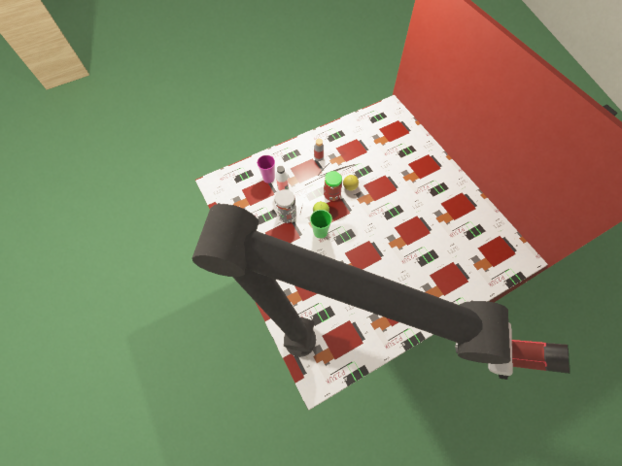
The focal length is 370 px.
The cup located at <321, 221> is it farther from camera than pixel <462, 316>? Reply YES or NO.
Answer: YES.
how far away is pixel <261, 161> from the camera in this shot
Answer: 148 cm.
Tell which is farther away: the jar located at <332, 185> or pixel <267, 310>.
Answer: The jar located at <332, 185>.
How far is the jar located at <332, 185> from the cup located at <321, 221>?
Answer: 14 cm.
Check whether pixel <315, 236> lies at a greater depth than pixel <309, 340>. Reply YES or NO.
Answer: YES.
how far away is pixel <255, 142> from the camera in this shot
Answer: 280 cm.
